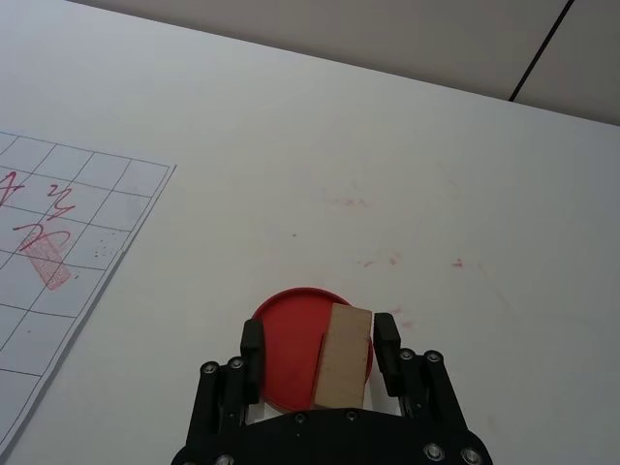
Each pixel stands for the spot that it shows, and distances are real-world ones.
Q1. Next, the distance between pixel <430, 39> and pixel <18, 165>.
A1. 0.348 metres

Q2. Pixel <430, 39> is how far from the camera?
A2. 0.356 metres

Q3. How far does pixel <63, 243> lie from the point of view of this shot?
A3. 0.207 metres

Q4. Depth-wise, how much farther is pixel <18, 165> than pixel <57, 389>?
A4. 0.073 metres

Q5. What distance is pixel <470, 319> from the camera at?
A5. 0.215 metres

Q6. What's the depth to pixel <228, 21>?
A6. 0.369 metres

